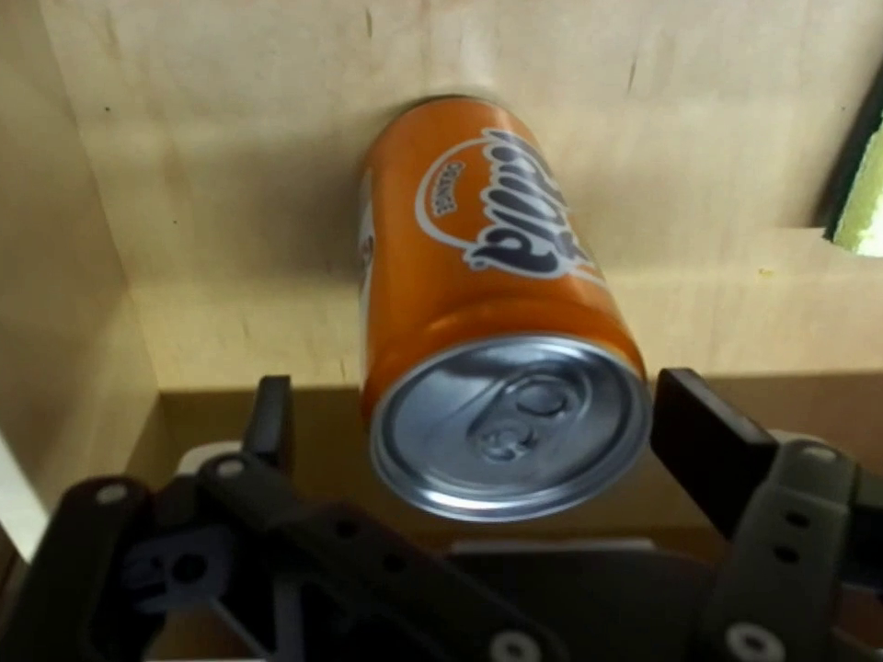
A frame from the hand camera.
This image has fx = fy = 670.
What's the actual width across the can? In centimetres, please. A gripper closing on the can needs an opening of about 4.9 cm.
camera to the can distance pls
In centimetres, please. Relative to the camera, the can sits at a depth of 12.8 cm.
